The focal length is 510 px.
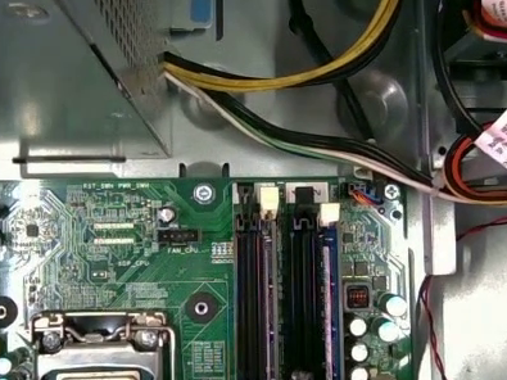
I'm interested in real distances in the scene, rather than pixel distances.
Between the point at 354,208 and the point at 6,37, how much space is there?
0.482ft

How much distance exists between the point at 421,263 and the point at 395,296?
0.081ft

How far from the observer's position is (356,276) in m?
0.20

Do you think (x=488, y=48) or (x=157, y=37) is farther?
(x=488, y=48)

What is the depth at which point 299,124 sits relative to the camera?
209 millimetres

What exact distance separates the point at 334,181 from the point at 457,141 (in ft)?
0.15

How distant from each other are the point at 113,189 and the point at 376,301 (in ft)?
0.35

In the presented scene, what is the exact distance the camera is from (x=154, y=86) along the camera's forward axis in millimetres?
158

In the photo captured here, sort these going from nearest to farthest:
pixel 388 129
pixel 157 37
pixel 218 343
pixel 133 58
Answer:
pixel 133 58 → pixel 157 37 → pixel 218 343 → pixel 388 129

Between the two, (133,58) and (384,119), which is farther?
(384,119)

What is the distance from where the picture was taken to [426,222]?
20.6cm

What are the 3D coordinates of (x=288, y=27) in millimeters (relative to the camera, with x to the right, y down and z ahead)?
(14, -67, 214)

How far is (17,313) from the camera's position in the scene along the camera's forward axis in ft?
0.61

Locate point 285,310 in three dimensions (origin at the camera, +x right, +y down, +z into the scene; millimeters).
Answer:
(11, 42, 176)

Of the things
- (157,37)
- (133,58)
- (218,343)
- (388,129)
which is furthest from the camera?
(388,129)

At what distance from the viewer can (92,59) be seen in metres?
0.09

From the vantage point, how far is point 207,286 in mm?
192

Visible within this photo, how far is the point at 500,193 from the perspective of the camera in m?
0.18

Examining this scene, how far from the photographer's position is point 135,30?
0.12 m

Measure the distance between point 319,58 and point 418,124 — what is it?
50mm

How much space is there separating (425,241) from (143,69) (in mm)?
133

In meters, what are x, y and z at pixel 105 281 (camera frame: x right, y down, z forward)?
(-0.056, 0.035, 0.190)
